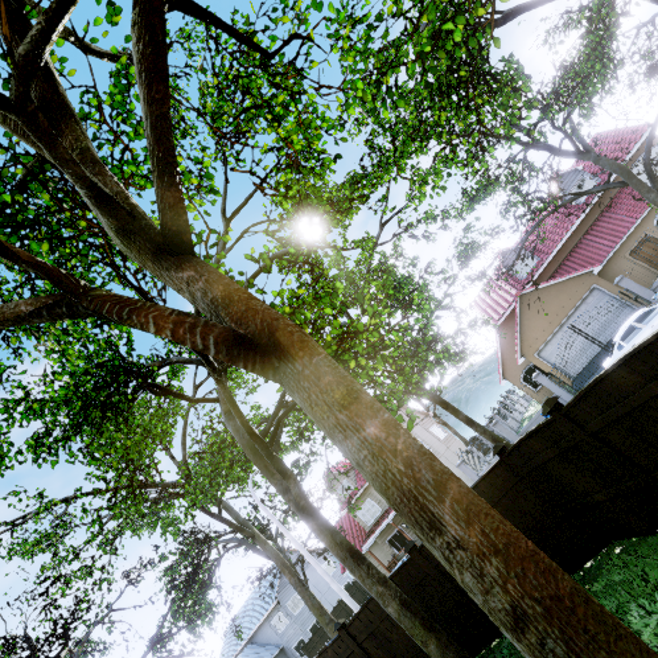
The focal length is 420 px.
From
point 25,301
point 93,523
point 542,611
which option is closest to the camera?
point 542,611

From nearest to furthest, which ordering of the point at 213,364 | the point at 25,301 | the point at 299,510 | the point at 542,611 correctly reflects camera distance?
the point at 542,611, the point at 25,301, the point at 213,364, the point at 299,510

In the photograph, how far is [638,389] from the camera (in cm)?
550

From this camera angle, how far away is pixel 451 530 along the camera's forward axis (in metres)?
2.40

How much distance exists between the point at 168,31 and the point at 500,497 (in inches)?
535

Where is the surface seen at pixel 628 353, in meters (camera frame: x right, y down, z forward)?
(3.54, 0.31, 5.25)

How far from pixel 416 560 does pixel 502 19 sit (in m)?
12.4

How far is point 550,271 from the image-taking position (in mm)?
31882

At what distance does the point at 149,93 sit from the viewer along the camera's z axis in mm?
3538

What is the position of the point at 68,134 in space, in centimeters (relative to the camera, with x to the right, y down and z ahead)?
(-268, -198, 433)

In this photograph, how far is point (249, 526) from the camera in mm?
29315

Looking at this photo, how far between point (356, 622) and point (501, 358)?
26.6m

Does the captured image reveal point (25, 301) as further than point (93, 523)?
No

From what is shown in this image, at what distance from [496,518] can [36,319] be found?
3811mm

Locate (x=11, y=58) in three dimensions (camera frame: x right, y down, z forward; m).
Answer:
(-2.21, -1.86, 2.94)

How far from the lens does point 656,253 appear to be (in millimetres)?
27432

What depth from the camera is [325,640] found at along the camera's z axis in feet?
108

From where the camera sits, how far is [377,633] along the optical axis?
10.4m

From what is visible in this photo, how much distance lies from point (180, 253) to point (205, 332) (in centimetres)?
92

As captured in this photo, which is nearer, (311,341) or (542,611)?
(542,611)

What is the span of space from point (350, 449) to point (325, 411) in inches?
12.4

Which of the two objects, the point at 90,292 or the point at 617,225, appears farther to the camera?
the point at 617,225

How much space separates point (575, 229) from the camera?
3112 centimetres
